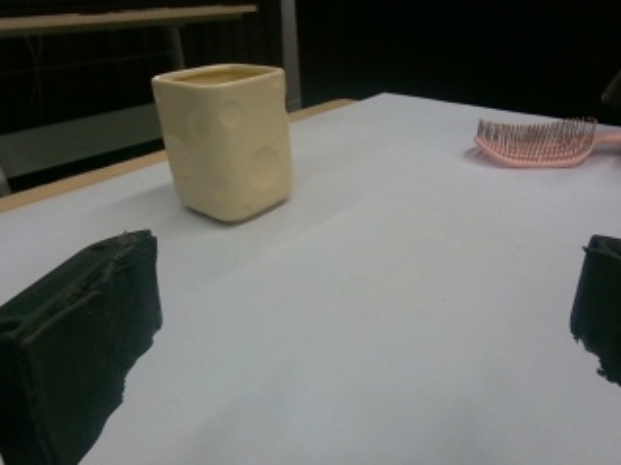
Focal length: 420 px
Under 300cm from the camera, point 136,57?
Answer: yes
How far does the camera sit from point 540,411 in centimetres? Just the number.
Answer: 18.2
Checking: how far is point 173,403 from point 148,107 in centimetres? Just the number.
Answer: 178.7
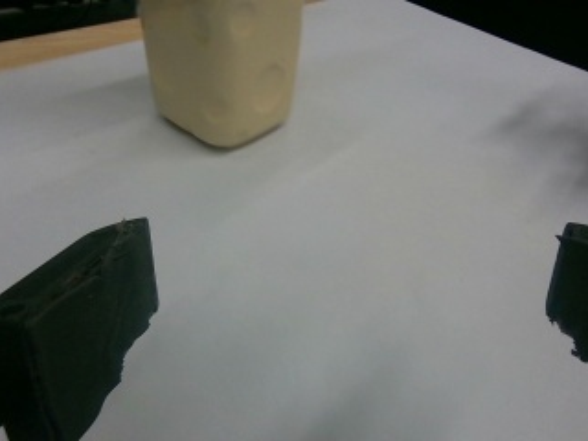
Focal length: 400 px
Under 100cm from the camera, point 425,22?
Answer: yes
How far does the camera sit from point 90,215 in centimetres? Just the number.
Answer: 22.5
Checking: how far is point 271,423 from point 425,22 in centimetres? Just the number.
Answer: 55.1
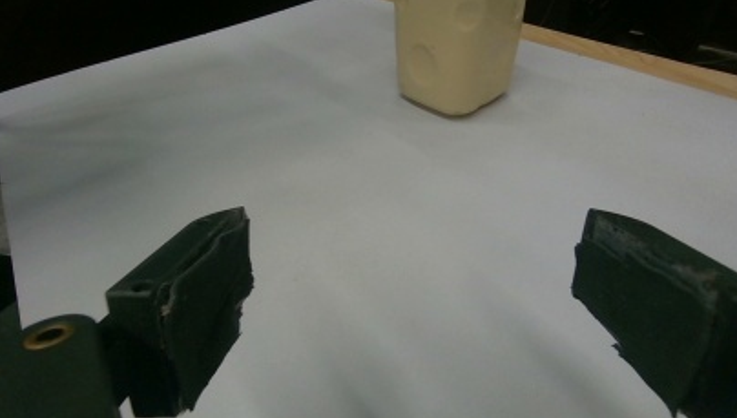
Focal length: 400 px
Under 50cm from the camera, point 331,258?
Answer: yes
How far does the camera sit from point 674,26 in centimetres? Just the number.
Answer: 152.5
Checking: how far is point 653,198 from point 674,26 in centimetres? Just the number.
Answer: 177.7
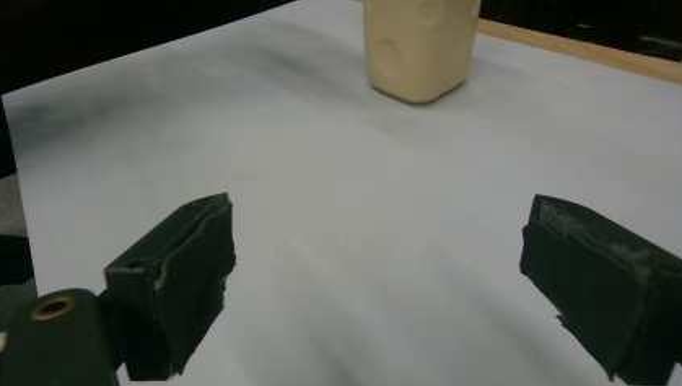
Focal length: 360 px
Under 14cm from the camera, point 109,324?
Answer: yes
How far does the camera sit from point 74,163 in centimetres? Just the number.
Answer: 31.7
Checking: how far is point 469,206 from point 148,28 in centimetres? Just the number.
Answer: 64.2
